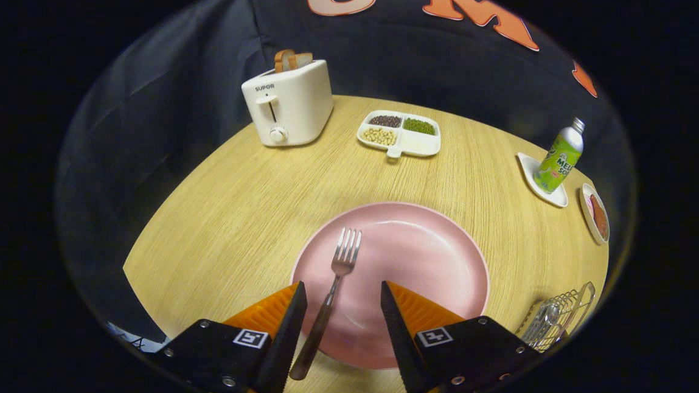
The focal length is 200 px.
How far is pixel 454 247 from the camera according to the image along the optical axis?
20.5 centimetres

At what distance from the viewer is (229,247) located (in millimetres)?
229

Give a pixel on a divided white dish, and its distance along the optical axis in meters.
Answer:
(399, 134), 0.367 meters

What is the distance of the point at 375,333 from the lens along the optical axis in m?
0.151

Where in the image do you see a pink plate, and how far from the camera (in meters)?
[430,252], 0.209 meters

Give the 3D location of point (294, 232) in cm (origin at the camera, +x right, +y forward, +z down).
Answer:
(-7.0, 24.4, 5.3)

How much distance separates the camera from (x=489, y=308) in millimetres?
156

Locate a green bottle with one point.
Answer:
[559, 156]

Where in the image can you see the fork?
(330, 300)

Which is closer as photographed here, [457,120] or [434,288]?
[434,288]

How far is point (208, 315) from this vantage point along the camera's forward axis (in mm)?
158

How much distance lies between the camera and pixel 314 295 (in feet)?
0.580

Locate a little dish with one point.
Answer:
[595,214]

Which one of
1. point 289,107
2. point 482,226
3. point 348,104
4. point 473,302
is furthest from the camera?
point 348,104

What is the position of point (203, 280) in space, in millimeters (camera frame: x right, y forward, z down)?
(-198, 193, 128)

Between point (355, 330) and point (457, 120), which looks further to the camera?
point (457, 120)

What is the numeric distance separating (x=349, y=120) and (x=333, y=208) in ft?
0.970

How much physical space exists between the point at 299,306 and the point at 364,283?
94mm

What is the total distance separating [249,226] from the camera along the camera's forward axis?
0.251 meters

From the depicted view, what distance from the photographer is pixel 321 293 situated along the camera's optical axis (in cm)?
18.0

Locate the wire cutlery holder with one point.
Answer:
(561, 319)

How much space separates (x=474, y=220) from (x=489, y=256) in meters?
0.064

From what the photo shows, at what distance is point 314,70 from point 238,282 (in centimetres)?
40.1
